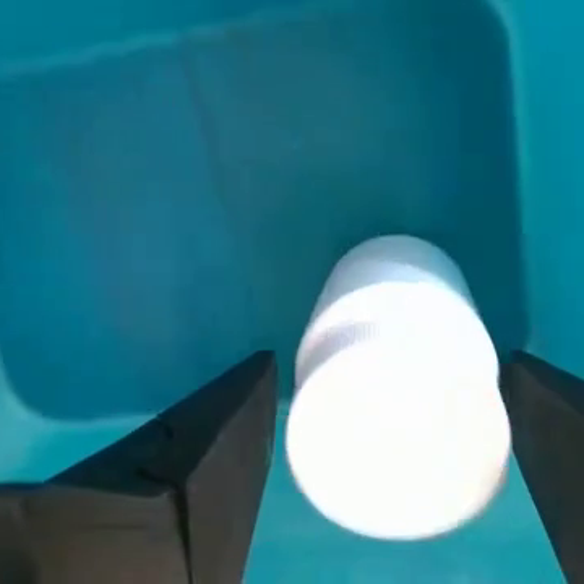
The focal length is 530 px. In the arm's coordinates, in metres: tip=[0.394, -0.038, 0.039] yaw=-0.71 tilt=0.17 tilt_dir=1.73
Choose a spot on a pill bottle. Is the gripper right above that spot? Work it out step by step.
Pill bottle: at (398, 386)
Where the gripper would land: (400, 377)
Gap right in the image ≈ 0.000 m
Gap up in the image ≈ 0.011 m
Image right, in the arm's axes = (cos(yaw), sin(yaw)) = (cos(-0.71), sin(-0.71)) = (0.758, -0.652)
Image up, in the arm's axes = (-sin(yaw), cos(yaw)) = (0.652, 0.758)
Move = gap right × image right + gap up × image up = 0.000 × (0.758, -0.652) + 0.011 × (0.652, 0.758) = (0.007, 0.008) m
Goal = tip + move = (0.394, -0.038) + (0.007, 0.008) = (0.401, -0.030) m
Distance to move = √(0.007² + 0.008²) = 0.011 m
Lined up (within 0.02 m)? 0.011 < 0.02, so yes
